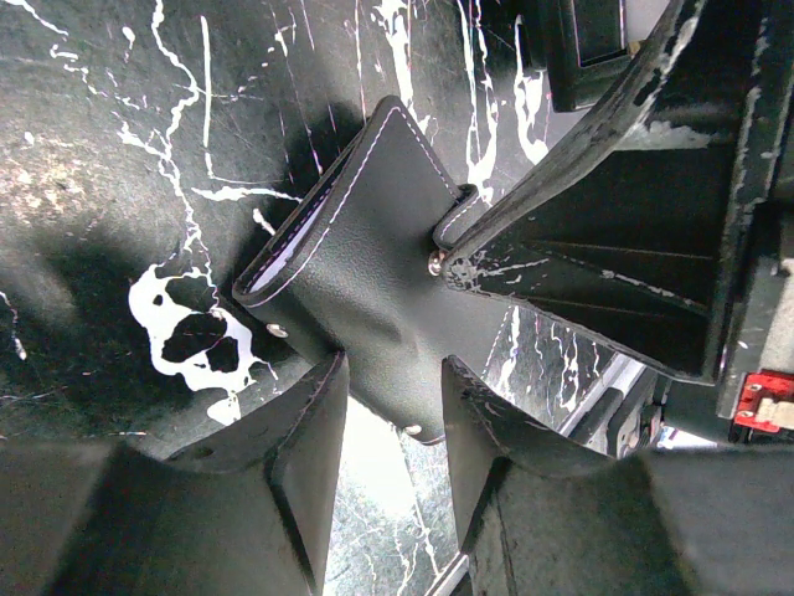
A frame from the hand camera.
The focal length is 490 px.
In a straight line, how far is the wallet located at (343, 278) from the fingertips? Answer in inches. Answer in JSON. Answer: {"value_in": 1.2}
